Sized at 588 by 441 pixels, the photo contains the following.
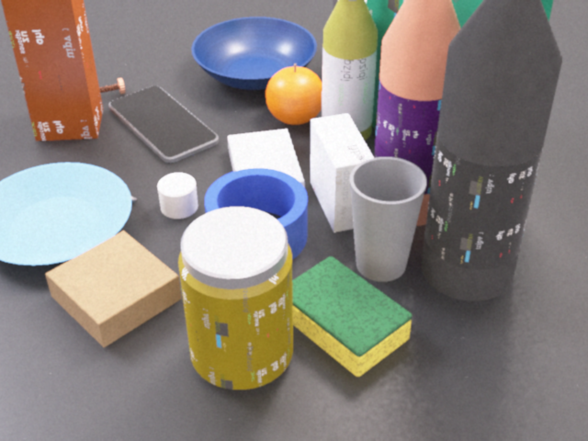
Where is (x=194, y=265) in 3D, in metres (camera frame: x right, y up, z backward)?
(-0.074, -0.034, -0.633)

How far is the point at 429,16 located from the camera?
73.2cm

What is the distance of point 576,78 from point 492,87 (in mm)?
493

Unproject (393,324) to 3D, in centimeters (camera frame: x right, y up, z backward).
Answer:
(8.4, -8.8, -72.1)

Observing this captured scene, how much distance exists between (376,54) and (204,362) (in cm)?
40.8

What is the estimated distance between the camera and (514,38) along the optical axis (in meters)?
0.627

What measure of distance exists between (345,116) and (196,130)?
0.200m

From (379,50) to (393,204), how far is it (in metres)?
0.263

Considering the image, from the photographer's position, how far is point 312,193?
90.7 centimetres

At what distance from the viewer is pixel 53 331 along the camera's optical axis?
0.760 metres

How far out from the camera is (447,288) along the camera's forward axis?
78.6 cm

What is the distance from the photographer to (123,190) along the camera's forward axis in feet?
2.880

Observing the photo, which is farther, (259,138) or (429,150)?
(259,138)

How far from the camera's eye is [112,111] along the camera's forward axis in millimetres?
1023

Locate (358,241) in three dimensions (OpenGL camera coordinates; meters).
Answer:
(0.060, -0.019, -0.785)

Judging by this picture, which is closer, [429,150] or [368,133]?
[429,150]

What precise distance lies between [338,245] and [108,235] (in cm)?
22.5

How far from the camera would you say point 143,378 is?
0.719 meters

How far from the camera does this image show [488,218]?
720 mm

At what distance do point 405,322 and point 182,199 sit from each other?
270 mm
